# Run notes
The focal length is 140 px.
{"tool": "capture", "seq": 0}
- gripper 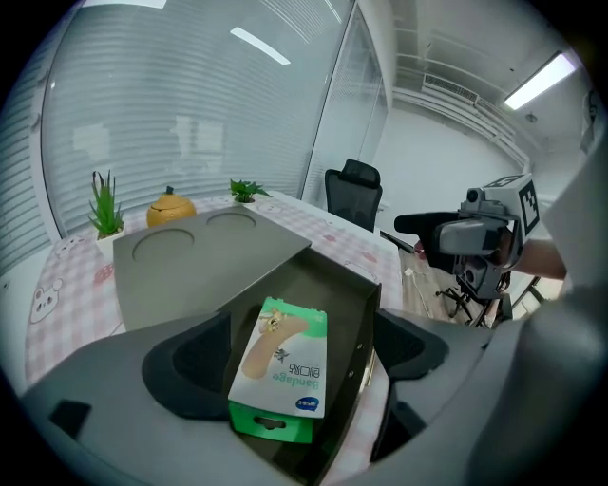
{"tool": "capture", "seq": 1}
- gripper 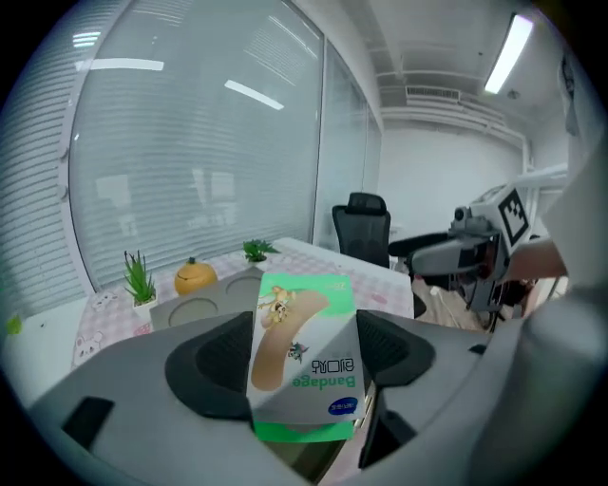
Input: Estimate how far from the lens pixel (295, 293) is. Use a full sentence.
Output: Pixel (295, 293) is at a depth of 95mm.
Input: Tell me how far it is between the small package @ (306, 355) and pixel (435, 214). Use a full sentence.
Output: The distance from the small package @ (306, 355) to pixel (435, 214) is 3183mm.
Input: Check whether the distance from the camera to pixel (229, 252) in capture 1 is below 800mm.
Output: yes
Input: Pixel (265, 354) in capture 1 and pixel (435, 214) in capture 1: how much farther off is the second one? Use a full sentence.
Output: Relative to the camera, pixel (435, 214) in capture 1 is deeper than pixel (265, 354) in capture 1 by 2003mm.
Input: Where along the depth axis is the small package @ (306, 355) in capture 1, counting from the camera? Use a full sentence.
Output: Measured from the camera, the small package @ (306, 355) in capture 1 is 71mm away.
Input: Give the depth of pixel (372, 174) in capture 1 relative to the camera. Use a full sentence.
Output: The distance between the camera and pixel (372, 174) in capture 1 comes out to 2082mm.
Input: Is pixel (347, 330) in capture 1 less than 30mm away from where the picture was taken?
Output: no
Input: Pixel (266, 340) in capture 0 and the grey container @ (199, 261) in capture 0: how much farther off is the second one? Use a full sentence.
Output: The depth offset of the grey container @ (199, 261) in capture 0 relative to pixel (266, 340) in capture 0 is 26mm.
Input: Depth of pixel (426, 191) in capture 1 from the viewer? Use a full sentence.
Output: Looking through the camera, pixel (426, 191) in capture 1 is about 2096mm away.
